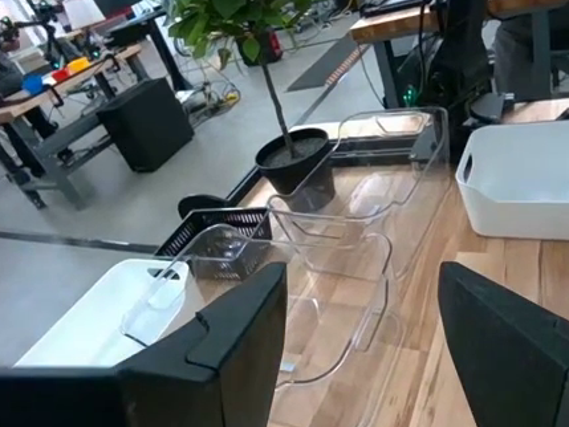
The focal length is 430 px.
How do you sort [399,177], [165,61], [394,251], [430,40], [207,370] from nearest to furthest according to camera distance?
[207,370] < [394,251] < [430,40] < [399,177] < [165,61]

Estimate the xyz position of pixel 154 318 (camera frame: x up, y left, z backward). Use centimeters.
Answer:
(-10.9, 13.2, -45.9)

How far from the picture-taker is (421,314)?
1.495 feet

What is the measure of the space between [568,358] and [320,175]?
0.628 m

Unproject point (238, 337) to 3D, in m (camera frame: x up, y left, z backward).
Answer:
(-0.019, 0.007, -0.067)

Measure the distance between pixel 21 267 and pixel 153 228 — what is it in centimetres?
95.8

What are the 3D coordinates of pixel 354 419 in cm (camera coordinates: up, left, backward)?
(-19.0, -6.5, -39.1)

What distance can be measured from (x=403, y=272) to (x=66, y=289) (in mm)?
2473

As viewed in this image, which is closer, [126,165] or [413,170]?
[413,170]

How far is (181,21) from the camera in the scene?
525 millimetres

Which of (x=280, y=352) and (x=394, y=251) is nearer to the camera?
(x=280, y=352)

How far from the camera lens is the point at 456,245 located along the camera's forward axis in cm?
51.7

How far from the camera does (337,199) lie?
0.705 metres

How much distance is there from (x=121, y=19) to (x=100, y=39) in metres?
0.484

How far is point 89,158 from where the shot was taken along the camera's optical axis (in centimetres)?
352.5

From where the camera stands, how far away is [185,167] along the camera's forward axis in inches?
133.85

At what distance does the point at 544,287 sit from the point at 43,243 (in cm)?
337.5

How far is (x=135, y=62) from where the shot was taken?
3.798 meters

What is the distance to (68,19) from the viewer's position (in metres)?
3.650

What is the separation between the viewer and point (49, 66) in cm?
346.0

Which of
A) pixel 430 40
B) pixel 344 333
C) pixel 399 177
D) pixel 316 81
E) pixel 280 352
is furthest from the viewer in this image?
pixel 316 81

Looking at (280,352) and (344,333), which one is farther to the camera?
(344,333)

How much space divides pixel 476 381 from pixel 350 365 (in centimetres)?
38.1
